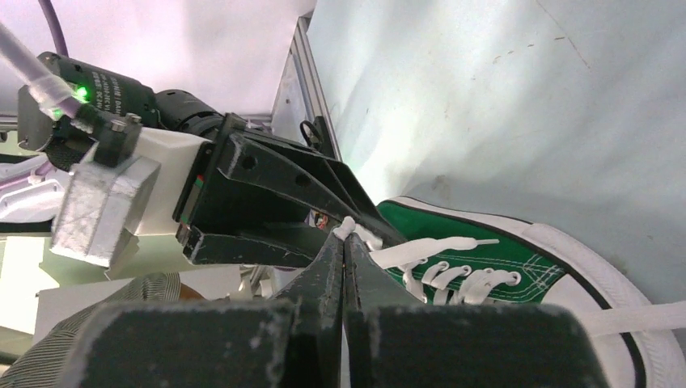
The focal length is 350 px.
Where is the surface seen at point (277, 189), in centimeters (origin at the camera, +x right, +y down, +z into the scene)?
(-3.8, -0.3, 19.2)

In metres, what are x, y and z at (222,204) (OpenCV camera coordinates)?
(-0.070, 0.005, 0.196)

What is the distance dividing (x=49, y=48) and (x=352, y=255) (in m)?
0.704

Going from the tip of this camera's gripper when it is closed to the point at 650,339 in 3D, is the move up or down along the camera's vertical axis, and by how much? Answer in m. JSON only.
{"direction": "down", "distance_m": 0.048}

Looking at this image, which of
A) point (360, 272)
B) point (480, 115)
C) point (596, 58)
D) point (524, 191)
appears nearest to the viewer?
point (360, 272)

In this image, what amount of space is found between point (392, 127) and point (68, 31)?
54.9cm

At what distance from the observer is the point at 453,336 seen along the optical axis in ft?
0.105

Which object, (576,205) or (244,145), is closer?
(244,145)

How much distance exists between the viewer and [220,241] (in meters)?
0.193

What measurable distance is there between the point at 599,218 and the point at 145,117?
0.906ft

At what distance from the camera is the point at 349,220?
20.5 cm

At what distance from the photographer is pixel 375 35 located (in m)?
0.404

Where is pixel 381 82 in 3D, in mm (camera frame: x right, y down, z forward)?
(40, -128, 398)

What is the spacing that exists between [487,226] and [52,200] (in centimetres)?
40.6

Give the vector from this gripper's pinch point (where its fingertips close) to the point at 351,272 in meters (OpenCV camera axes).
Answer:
(0.002, 0.004, -0.052)

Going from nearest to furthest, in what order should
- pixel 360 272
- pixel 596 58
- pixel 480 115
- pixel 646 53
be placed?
pixel 360 272 → pixel 646 53 → pixel 596 58 → pixel 480 115

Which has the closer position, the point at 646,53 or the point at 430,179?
the point at 646,53

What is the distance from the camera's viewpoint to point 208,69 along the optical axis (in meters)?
0.686

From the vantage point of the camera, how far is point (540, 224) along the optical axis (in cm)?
21.9

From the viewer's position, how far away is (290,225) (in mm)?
236

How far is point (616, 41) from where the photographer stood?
7.23 inches

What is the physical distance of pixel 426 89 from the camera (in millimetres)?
328

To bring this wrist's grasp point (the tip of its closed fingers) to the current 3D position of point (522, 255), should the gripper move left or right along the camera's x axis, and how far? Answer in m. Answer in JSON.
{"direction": "right", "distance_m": 0.107}

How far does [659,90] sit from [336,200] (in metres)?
0.172

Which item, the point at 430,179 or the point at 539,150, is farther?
the point at 430,179

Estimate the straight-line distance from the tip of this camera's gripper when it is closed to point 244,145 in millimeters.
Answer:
71

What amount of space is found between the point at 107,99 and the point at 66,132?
0.095ft
